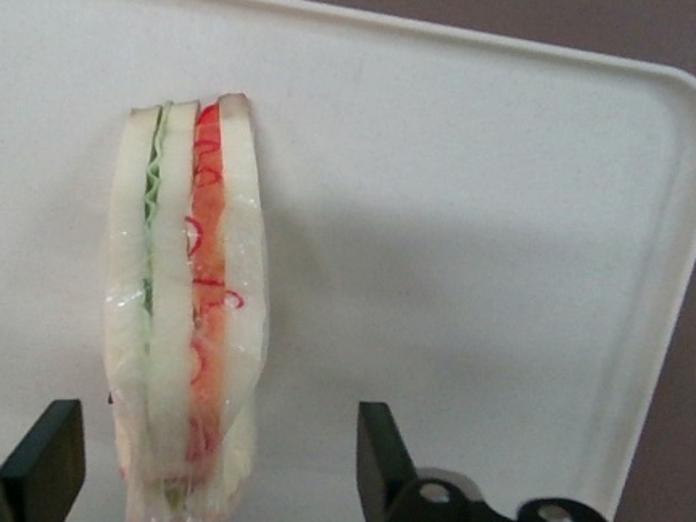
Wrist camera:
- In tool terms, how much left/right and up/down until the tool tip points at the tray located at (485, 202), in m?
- 0.099m right, 0.045m up
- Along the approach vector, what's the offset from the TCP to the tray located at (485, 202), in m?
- about 0.095m
